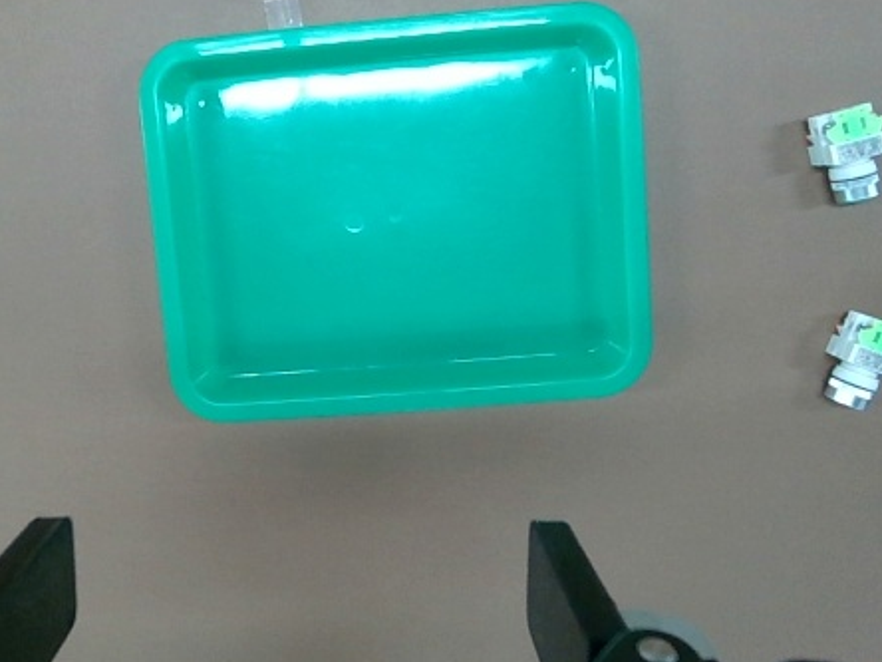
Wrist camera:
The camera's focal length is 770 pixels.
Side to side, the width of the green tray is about three hundred twenty-eight millimetres.
